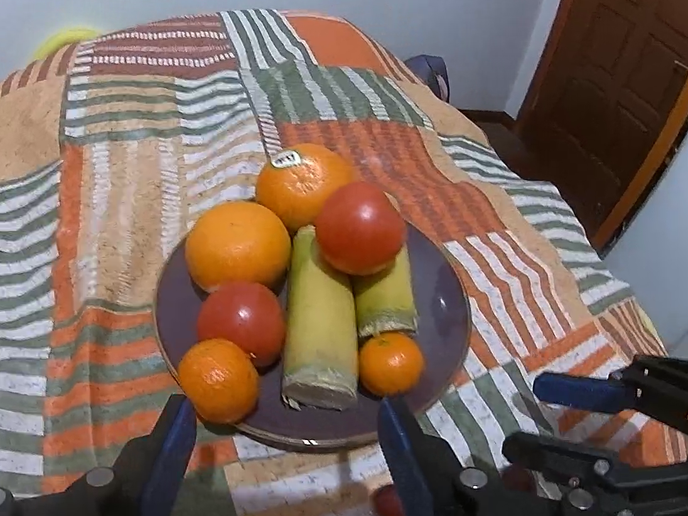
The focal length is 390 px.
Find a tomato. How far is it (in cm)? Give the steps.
Pixel: (358, 228)
Edge pixels: (332, 194), (385, 267)
Apparent span = sqrt((385 - 332)^2 + (267 - 194)^2) = 90 px
Real span: about 4.7 cm
Depth = focal length * real span / apparent span = 390 * 4.7 / 90 = 20.4 cm
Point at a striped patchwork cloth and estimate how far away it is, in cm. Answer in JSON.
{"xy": [3, 356], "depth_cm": 19.7}
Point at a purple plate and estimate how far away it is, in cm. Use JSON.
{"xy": [442, 305], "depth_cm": 23.1}
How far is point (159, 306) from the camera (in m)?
0.218
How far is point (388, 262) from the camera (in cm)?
20.0
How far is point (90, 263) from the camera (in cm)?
23.2
